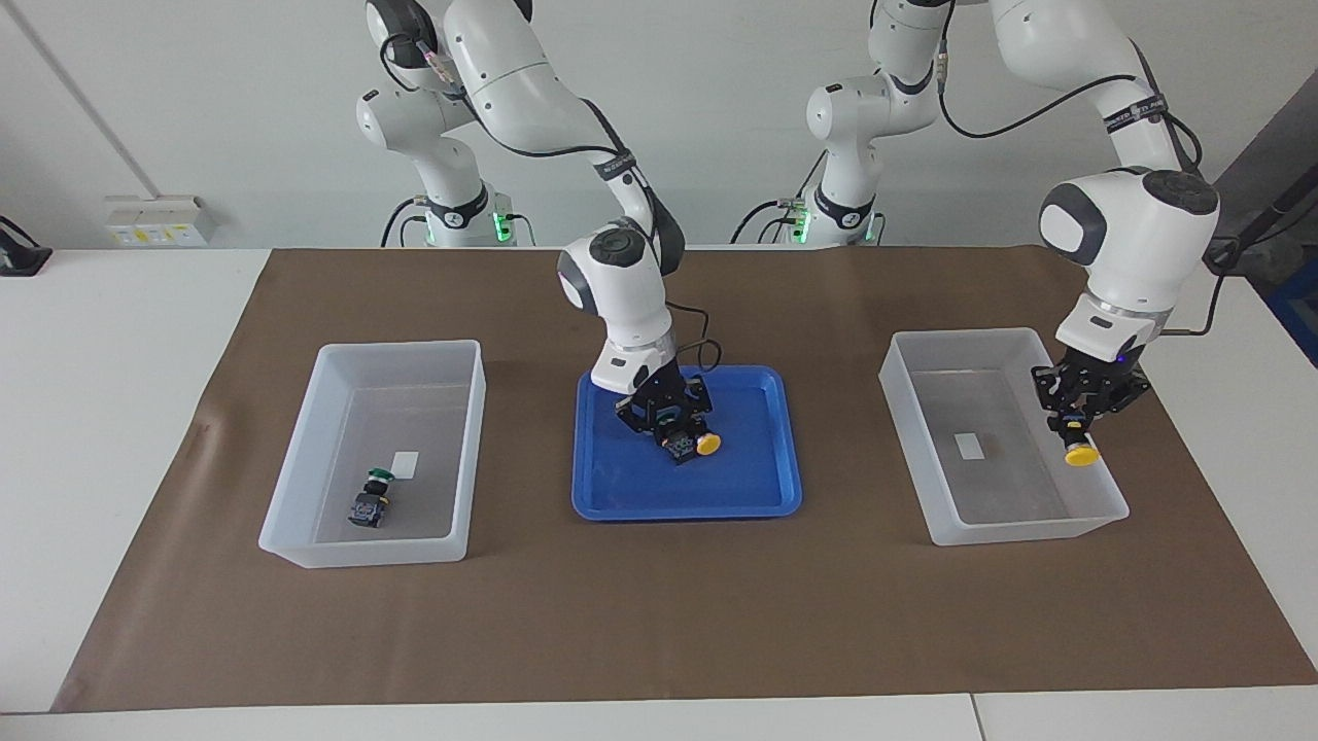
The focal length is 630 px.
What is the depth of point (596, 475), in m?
0.95
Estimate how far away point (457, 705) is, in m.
0.77
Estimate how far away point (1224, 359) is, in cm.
112.6
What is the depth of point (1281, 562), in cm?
90.9
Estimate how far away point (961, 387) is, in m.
1.06
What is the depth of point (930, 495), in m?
0.91
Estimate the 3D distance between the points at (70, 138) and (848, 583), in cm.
217.9
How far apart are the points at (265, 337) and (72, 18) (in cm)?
104.1
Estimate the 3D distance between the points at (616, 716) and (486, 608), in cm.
21.8
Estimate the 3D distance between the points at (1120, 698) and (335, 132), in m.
2.00
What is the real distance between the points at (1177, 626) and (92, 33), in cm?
239.0
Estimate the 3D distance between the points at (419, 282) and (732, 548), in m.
0.75
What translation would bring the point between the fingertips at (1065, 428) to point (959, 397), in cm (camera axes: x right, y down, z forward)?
-6.6, -3.5, 17.1
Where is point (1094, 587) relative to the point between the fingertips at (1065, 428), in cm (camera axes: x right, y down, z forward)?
4.2, 22.0, 0.3
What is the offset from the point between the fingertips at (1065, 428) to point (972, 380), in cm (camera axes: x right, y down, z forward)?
-2.2, -6.4, 21.4
